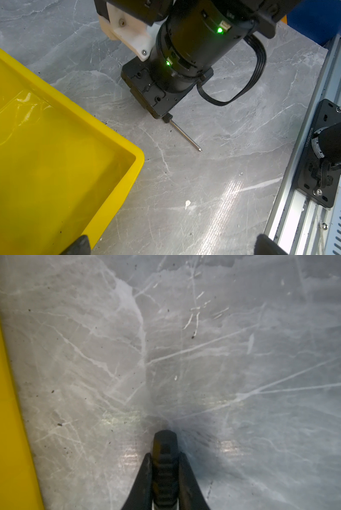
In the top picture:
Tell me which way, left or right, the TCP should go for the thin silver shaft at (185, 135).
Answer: right
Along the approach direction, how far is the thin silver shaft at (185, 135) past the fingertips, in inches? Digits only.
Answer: 7.9
